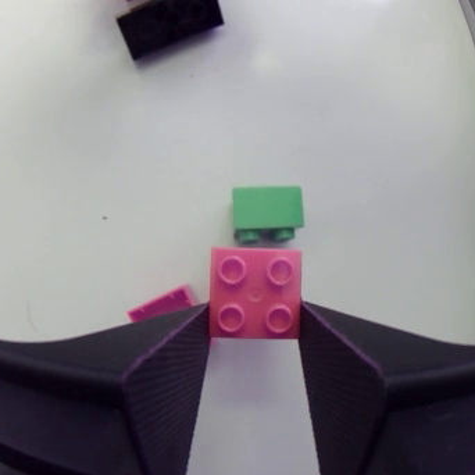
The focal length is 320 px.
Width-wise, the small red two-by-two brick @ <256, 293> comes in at 0.031 m.
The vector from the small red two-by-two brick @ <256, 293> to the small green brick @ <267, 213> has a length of 0.044 m.
